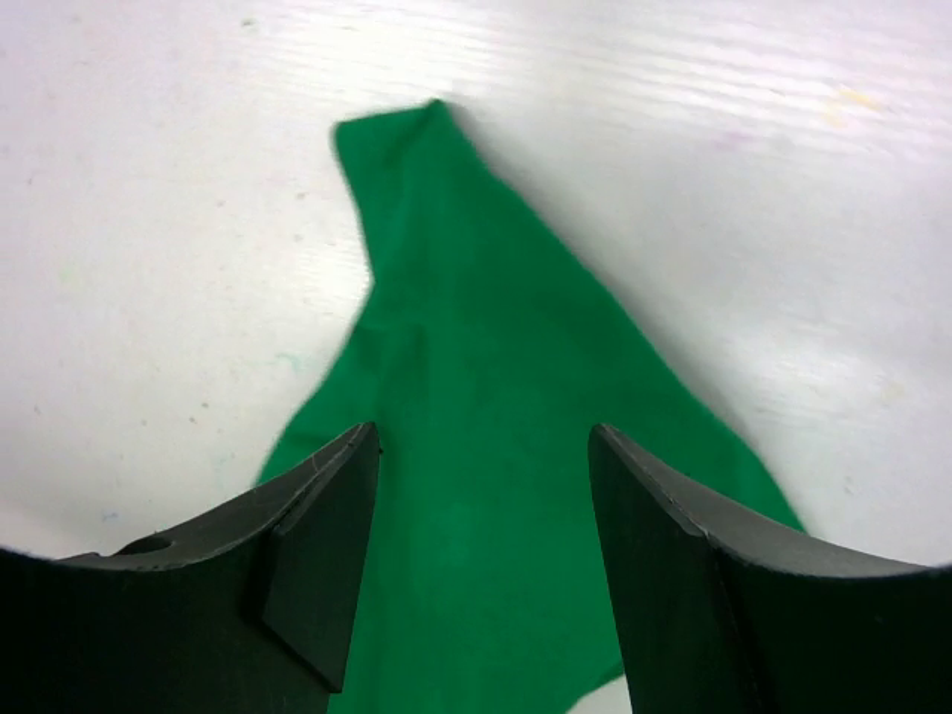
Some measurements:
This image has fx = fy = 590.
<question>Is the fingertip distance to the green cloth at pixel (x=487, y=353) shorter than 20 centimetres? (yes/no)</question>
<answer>yes</answer>
